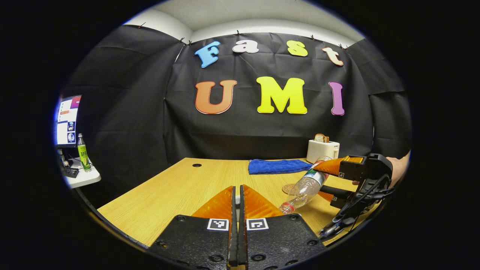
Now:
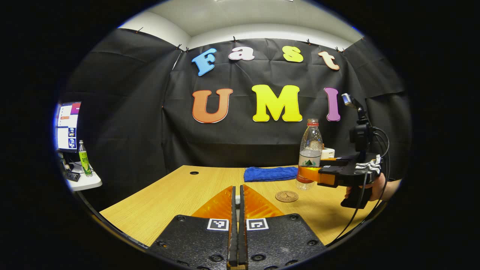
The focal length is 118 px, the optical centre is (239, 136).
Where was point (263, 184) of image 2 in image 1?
[269, 177]
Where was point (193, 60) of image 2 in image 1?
[196, 52]
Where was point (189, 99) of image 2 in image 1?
[192, 90]
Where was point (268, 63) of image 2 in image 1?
[272, 56]
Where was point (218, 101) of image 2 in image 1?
[221, 92]
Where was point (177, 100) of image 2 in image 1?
[180, 92]
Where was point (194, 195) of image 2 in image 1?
[197, 188]
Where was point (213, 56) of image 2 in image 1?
[216, 49]
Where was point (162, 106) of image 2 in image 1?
[164, 97]
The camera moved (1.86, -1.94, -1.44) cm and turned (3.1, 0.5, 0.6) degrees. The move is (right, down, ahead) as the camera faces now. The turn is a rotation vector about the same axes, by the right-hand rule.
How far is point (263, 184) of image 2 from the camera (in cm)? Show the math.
Match in image 1: (269, 177)
Lens distortion: too large to triangulate
Estimated depth ≈ 45.7 cm
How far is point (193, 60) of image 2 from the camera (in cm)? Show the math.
Match in image 1: (196, 52)
Lens distortion: too large to triangulate
Estimated depth ≈ 79.5 cm
